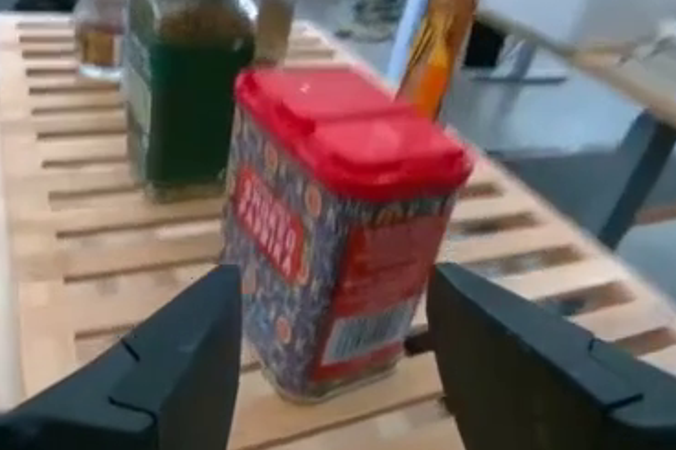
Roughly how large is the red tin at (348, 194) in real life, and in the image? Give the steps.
Real span ≈ 9.8 cm
Edge pixels: (329, 396), (360, 74)
Apparent span = √((360 − 329)² + (396 − 74)²) = 323 px
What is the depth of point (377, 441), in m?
0.172
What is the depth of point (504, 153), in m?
2.451
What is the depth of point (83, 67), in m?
0.345
